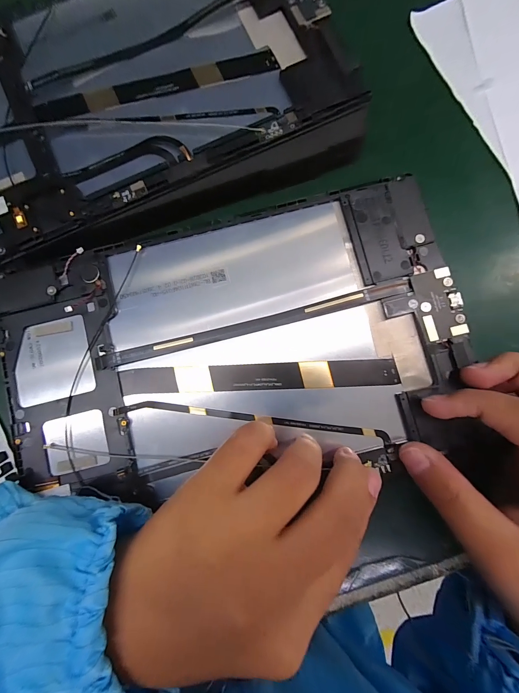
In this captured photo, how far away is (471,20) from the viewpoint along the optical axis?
204mm

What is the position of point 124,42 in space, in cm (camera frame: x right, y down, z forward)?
(-8.3, -18.4, 17.5)

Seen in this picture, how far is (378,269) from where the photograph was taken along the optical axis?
0.15m

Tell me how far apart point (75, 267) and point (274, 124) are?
0.14 meters

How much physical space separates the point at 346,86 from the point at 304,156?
43 mm

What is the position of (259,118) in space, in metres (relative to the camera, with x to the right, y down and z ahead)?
(-0.001, -0.129, 0.167)

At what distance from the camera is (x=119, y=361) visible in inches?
5.72

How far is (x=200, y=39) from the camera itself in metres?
0.17

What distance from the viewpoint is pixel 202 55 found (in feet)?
0.57

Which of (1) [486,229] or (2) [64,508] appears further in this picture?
(1) [486,229]

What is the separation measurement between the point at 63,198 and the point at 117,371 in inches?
4.01

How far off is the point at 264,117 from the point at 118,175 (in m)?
0.09

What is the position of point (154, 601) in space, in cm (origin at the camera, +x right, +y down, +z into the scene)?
(-3.6, 8.7, 9.5)

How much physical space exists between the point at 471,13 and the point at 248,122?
0.592 ft

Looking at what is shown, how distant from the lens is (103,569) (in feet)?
0.31

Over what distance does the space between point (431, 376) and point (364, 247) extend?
0.246 feet

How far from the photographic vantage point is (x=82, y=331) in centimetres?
15.0

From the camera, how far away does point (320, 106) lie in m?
0.17

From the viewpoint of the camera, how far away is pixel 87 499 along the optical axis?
12.0 centimetres

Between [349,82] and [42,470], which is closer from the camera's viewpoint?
[42,470]

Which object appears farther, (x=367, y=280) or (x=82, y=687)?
(x=367, y=280)

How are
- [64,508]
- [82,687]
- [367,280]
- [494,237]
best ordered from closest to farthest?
[82,687] < [64,508] < [367,280] < [494,237]

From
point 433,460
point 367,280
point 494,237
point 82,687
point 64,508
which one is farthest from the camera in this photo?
point 494,237
